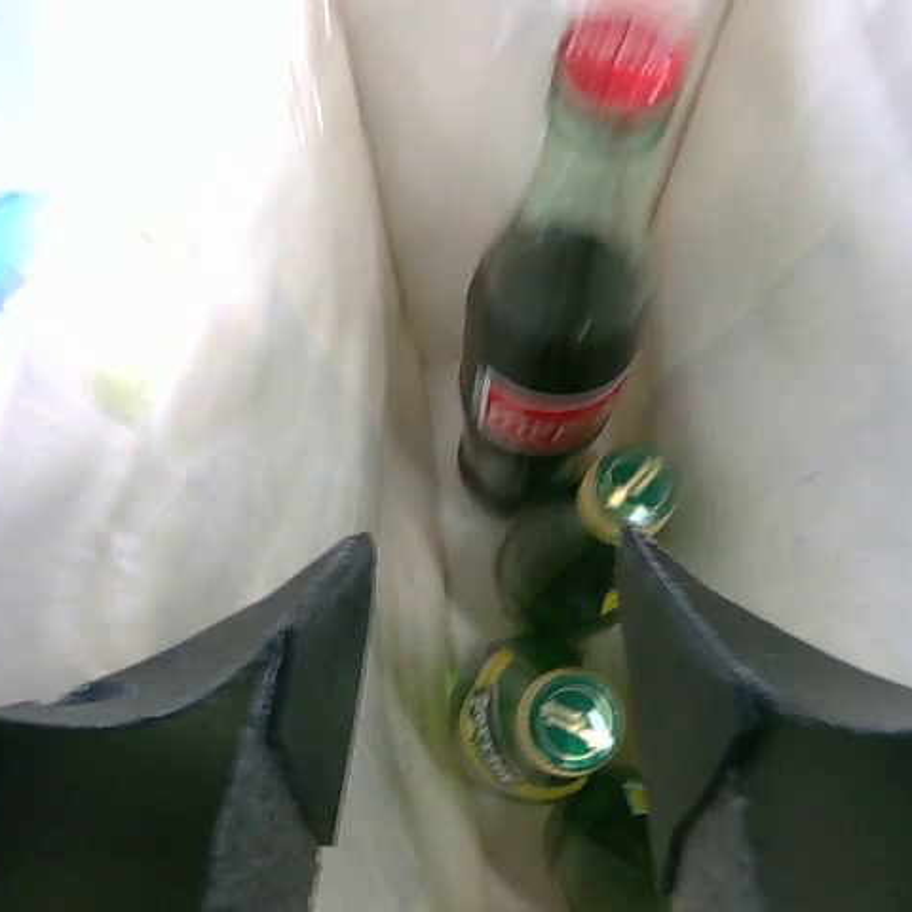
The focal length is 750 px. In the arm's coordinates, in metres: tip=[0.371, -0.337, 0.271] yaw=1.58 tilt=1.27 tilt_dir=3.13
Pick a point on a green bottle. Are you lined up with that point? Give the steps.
Green bottle: pixel (538, 722)
Spot straight below the gripper: (474, 658)
Error right in the image ≈ 0.016 m
Error up in the image ≈ -0.029 m
Image right, in the arm's axes = (cos(yaw), sin(yaw)) = (cos(1.58), sin(1.58)) = (-0.009, 1.000)
Image up, in the arm's axes = (-sin(yaw), cos(yaw)) = (-1.000, -0.009)
Move = error right · image right + error up · image up = 0.016 · (-0.009, 1.000) + (-0.029) · (-1.000, -0.009) = (0.029, 0.016) m
New position = tip + move = (0.371, -0.337) + (0.029, 0.016) = (0.400, -0.321) m
Distance to move = √(0.029² + 0.016²) = 0.033 m
Lined up (within 0.02 m)? 0.033 ≥ 0.02, so no
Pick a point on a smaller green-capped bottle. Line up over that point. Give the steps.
Smaller green-capped bottle: pixel (597, 840)
Spot straight below the gripper: (474, 658)
Error right in the image ≈ 0.047 m
Error up in the image ≈ -0.067 m
Image right, in the arm's axes = (cos(yaw), sin(yaw)) = (cos(1.58), sin(1.58)) = (-0.009, 1.000)
Image up, in the arm's axes = (-sin(yaw), cos(yaw)) = (-1.000, -0.009)
Move = error right · image right + error up · image up = 0.047 · (-0.009, 1.000) + (-0.067) · (-1.000, -0.009) = (0.067, 0.048) m
New position = tip + move = (0.371, -0.337) + (0.067, 0.048) = (0.438, -0.289) m
Distance to move = √(0.067² + 0.048²) = 0.082 m
Already lined up (within 0.02 m)? 0.082 ≥ 0.02, so no
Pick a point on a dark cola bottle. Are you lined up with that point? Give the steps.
Dark cola bottle: pixel (559, 289)
Spot straight below the gripper: (474, 658)
Error right in the image ≈ 0.022 m
Error up in the image ≈ 0.089 m
Image right, in the arm's axes = (cos(yaw), sin(yaw)) = (cos(1.58), sin(1.58)) = (-0.009, 1.000)
Image up, in the arm's axes = (-sin(yaw), cos(yaw)) = (-1.000, -0.009)
Move = error right · image right + error up · image up = 0.022 · (-0.009, 1.000) + 0.089 · (-1.000, -0.009) = (-0.089, 0.021) m
New position = tip + move = (0.371, -0.337) + (-0.089, 0.021) = (0.282, -0.316) m
Distance to move = √((-0.089)² + 0.021²) = 0.091 m
Lined up (within 0.02 m)? 0.091 ≥ 0.02, so no
